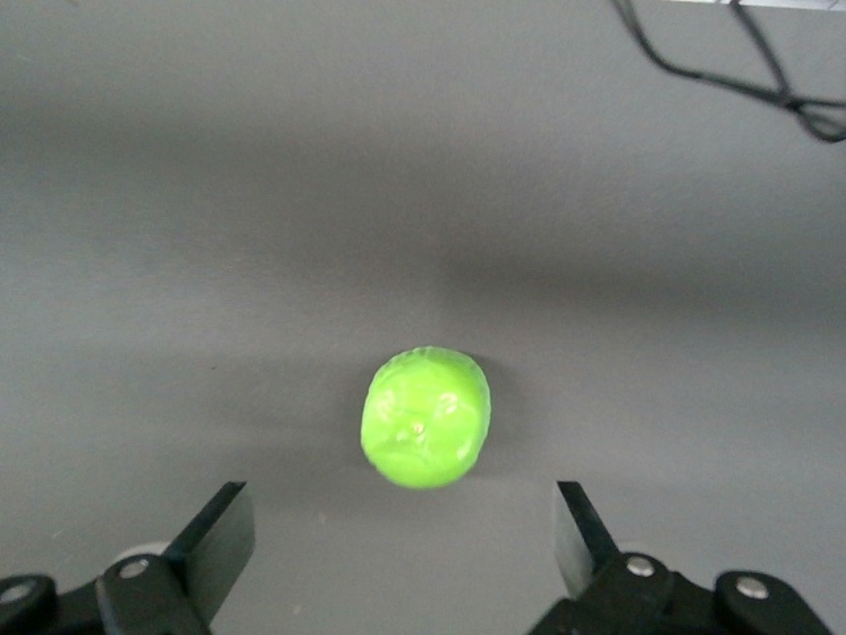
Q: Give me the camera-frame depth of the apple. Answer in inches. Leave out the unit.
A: 9.4
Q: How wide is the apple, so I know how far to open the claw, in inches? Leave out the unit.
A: 2.4
